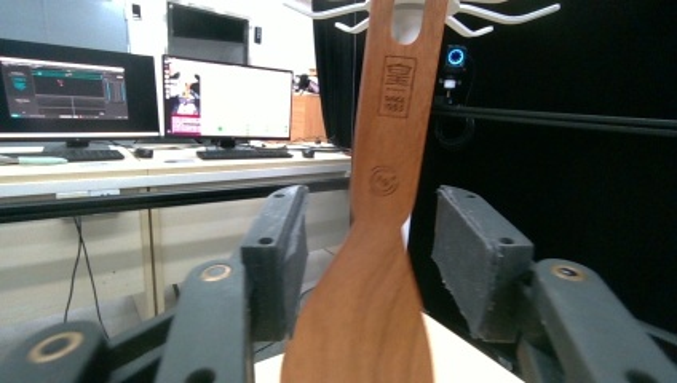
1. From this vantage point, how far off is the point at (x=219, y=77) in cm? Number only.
157
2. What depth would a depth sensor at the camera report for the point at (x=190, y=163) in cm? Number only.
136
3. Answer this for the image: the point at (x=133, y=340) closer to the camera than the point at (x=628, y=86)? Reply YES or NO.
YES.
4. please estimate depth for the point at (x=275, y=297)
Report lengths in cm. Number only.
7
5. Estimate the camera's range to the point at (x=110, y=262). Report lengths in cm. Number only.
123
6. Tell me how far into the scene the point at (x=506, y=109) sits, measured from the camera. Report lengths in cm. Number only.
117
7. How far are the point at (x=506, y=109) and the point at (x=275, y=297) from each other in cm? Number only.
128
